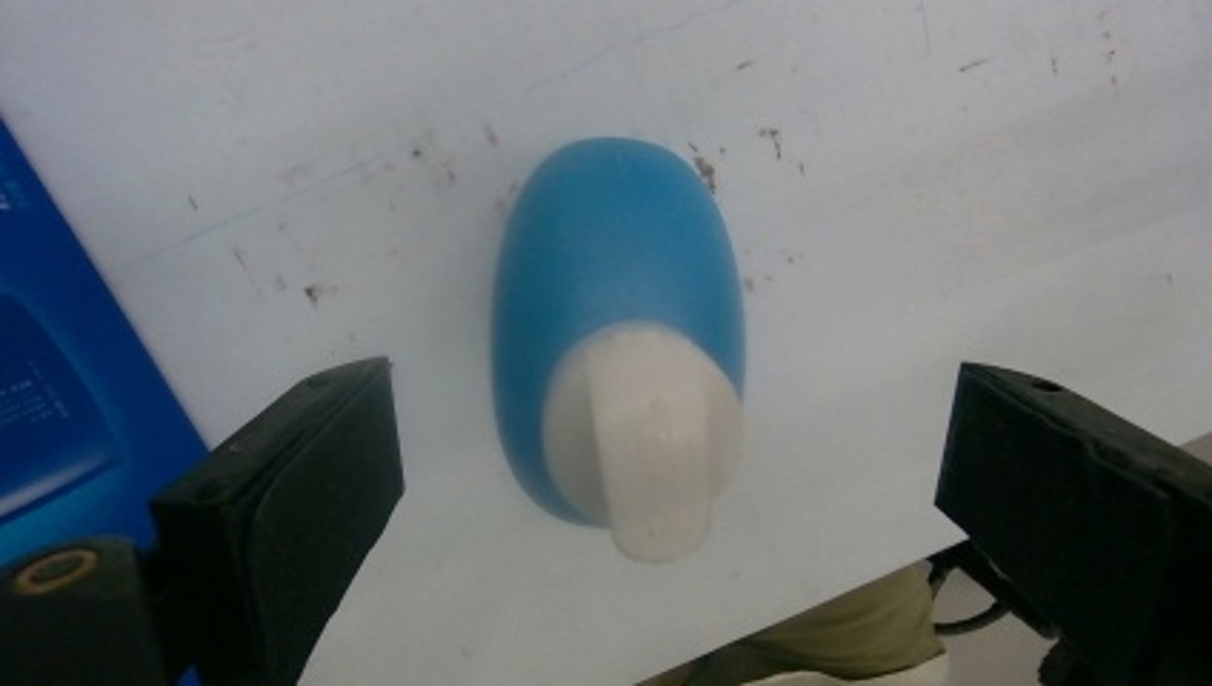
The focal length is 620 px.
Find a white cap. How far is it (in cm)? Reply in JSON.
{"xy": [641, 413], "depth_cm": 9.3}
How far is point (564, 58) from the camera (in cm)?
25.8
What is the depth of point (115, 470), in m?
0.225
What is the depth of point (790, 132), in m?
0.276
